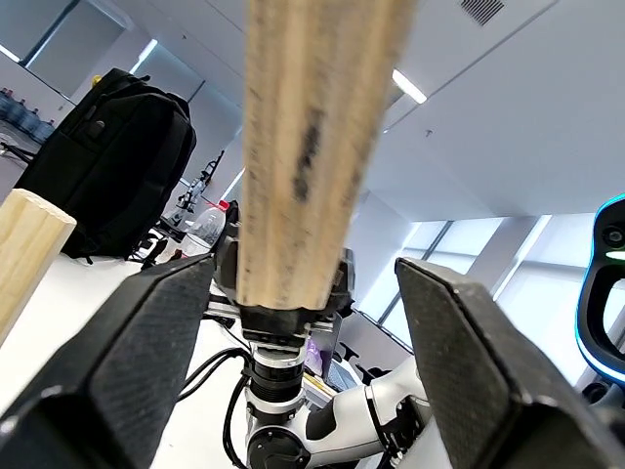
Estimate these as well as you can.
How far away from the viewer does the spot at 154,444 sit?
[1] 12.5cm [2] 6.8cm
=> [2] 6.8cm
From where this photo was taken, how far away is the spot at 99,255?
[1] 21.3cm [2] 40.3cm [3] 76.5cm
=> [3] 76.5cm
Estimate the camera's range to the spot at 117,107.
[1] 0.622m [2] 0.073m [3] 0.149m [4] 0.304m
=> [1] 0.622m
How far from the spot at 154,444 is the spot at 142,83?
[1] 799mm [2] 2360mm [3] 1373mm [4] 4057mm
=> [1] 799mm
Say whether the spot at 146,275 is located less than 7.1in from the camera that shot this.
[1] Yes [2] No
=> [1] Yes
